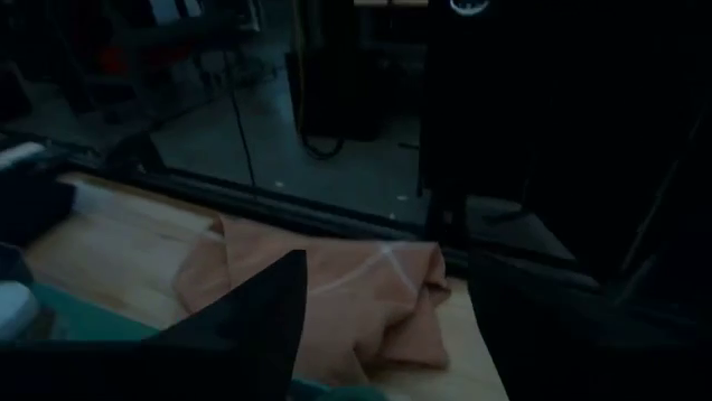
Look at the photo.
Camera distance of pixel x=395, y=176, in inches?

82.3 in

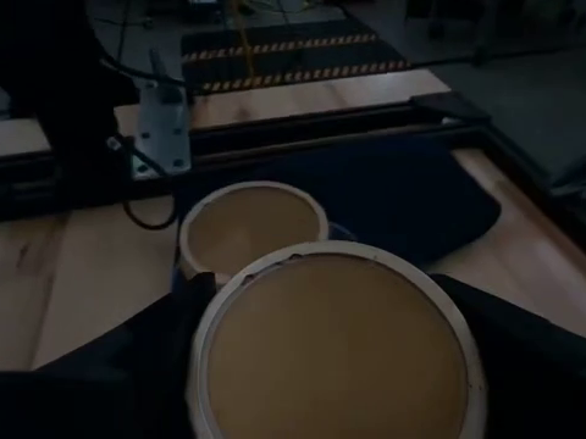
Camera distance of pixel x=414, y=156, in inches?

12.4 in

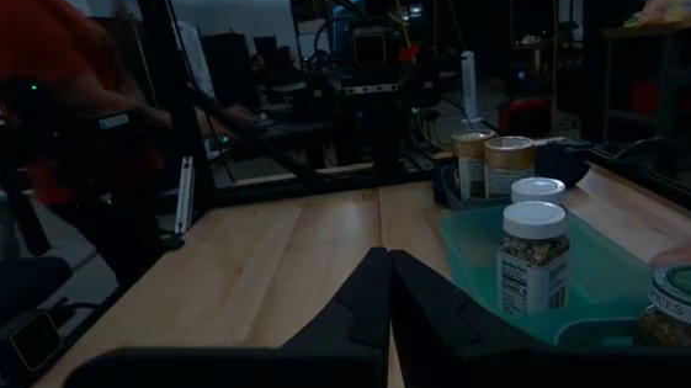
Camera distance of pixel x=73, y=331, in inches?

17.3 in

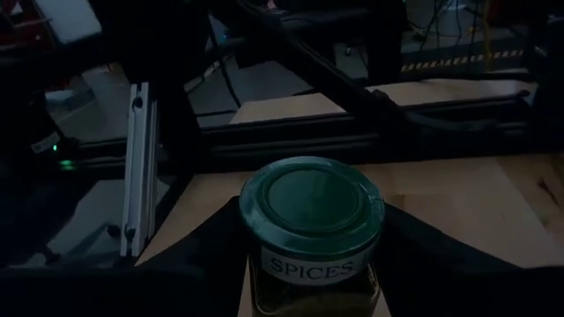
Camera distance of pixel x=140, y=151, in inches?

9.9 in

